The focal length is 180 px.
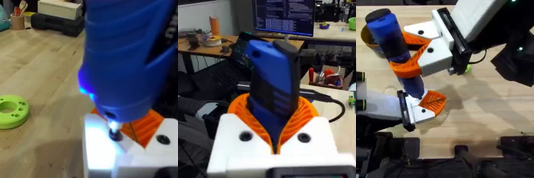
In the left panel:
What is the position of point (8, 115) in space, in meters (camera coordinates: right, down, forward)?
(-0.159, 0.051, 0.346)

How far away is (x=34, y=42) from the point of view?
0.720 m

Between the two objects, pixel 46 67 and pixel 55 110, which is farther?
pixel 46 67

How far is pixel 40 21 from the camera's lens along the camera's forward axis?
32.79 inches

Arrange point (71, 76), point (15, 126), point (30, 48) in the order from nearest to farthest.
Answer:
point (15, 126)
point (71, 76)
point (30, 48)

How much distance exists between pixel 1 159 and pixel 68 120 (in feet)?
0.503

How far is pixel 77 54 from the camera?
690 millimetres

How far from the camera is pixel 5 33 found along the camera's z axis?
746 millimetres

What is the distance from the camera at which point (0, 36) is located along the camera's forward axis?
709mm

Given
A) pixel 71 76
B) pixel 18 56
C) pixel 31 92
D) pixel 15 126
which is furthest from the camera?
pixel 18 56

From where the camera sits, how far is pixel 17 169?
282mm

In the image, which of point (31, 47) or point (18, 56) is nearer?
point (18, 56)

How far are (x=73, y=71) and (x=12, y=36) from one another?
1.135 ft

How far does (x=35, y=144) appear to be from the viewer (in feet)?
1.069

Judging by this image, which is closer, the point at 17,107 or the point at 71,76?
the point at 17,107

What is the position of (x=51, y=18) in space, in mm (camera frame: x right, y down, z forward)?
(-179, -329, 840)

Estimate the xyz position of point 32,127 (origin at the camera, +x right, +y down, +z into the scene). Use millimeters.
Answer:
(-114, 79, 357)

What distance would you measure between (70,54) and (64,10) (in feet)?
0.973

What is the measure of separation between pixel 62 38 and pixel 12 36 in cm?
21.1

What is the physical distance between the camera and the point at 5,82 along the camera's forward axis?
465 mm

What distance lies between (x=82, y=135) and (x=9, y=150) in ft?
0.455

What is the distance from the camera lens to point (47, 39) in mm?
763

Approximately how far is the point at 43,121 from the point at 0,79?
0.195 m
